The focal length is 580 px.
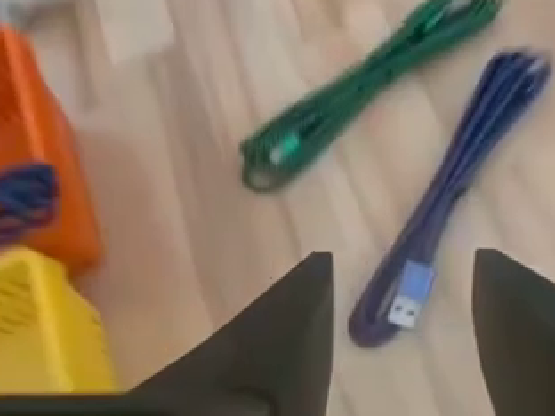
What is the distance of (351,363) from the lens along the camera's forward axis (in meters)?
0.267

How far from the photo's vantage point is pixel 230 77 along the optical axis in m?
0.330

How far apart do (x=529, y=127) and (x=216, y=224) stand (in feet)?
0.557

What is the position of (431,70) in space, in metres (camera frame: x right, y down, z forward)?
(0.084, -0.076, 0.306)

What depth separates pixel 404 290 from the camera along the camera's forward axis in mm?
261

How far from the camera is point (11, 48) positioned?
0.909ft

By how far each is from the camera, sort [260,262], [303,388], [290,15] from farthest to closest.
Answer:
1. [290,15]
2. [260,262]
3. [303,388]

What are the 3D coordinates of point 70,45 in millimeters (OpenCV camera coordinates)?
(-124, -99, 361)

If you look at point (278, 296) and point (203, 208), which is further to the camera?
point (203, 208)

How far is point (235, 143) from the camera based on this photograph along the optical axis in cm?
31.7

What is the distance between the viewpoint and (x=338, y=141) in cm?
30.4

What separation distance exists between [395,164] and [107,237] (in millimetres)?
154

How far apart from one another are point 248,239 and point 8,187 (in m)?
0.109

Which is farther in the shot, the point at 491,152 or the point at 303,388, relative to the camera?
the point at 491,152

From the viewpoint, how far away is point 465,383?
0.832 feet

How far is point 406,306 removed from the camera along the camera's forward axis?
10.22 inches

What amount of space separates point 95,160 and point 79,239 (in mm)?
69
